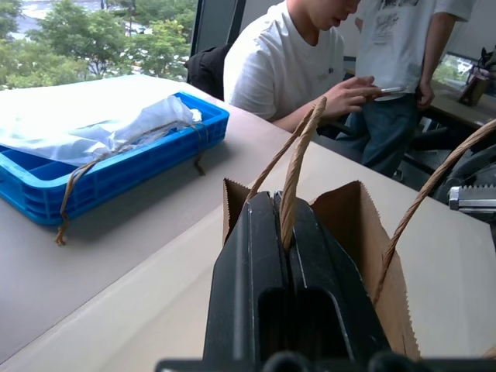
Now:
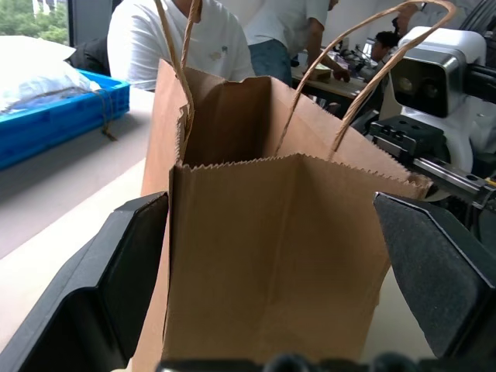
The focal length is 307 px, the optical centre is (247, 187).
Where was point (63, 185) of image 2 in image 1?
[147, 226]
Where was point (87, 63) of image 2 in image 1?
[200, 73]
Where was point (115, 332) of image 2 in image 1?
on the gripper
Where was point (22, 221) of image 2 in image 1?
[106, 263]
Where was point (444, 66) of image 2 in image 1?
out of view
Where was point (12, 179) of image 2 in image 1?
[109, 212]
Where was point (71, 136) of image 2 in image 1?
[166, 168]
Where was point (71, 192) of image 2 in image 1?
[152, 236]
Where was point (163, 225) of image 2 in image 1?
on the gripper
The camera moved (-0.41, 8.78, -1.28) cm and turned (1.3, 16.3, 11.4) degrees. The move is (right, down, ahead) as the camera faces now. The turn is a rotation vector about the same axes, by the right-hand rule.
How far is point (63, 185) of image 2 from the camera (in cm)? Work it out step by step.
Same point in image 1: (147, 226)
Lens distortion: small
Corrected for the turn = (147, 226) rotated by (-1.3, -16.3, -11.4) degrees = (50, 271)
Disparity in y = 271 − 185 = 86 px
Pixels from centre = 271 − 187 = 84 px
Depth = (focal length × move down − pixels from centre × move ahead) ÷ disparity = (307 × 8.78 − 84 × (-1.28)) ÷ 86 = (2695.46 − (-107.52)) ÷ 86 = 2802.98 ÷ 86 = 32.6 cm
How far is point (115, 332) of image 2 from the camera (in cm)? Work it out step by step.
Same point in image 1: it moves with the camera, so can't triangulate
Estimated depth ≈ 6.5 cm
